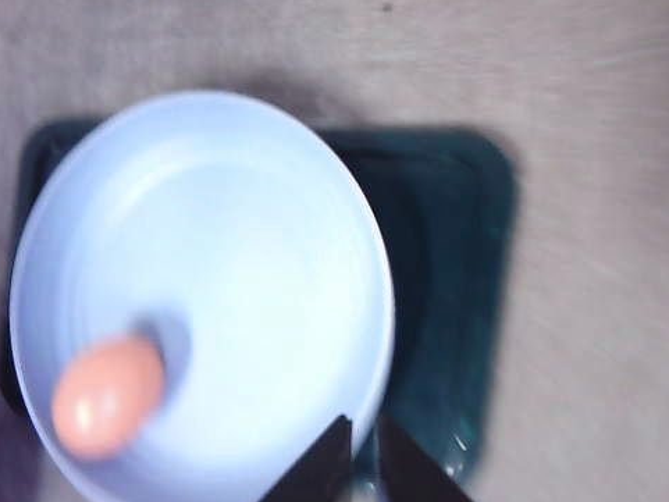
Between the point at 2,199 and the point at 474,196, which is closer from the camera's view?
the point at 474,196

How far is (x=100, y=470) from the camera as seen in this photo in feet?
0.980

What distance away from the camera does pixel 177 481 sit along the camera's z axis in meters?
0.295

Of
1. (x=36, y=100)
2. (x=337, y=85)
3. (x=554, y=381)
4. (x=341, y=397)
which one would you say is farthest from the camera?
(x=36, y=100)

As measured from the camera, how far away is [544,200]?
252 mm

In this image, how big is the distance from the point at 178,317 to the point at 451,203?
142mm

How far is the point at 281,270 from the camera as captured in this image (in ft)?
0.937

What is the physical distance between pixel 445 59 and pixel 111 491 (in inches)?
9.64

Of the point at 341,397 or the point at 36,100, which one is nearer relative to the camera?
the point at 341,397

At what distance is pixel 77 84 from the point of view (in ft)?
1.134

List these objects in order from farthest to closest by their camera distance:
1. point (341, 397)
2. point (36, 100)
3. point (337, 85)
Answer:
point (36, 100) > point (337, 85) > point (341, 397)

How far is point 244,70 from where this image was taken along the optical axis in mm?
307

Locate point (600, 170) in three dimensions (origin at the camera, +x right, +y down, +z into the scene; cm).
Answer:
(10.4, -3.2, 24.5)

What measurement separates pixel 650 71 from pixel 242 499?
0.242m

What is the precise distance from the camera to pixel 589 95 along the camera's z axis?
9.78 inches

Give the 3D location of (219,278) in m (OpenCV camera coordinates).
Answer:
(-0.054, 0.013, 0.299)

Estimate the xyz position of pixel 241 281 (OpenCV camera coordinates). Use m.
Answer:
(-0.043, 0.014, 0.294)

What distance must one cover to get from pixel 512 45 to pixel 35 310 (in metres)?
0.255

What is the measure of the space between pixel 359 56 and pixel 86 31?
0.511ft

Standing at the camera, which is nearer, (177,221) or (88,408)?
(88,408)

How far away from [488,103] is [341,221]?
7.8 cm

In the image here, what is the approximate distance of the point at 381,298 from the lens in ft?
0.817

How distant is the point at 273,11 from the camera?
302 millimetres
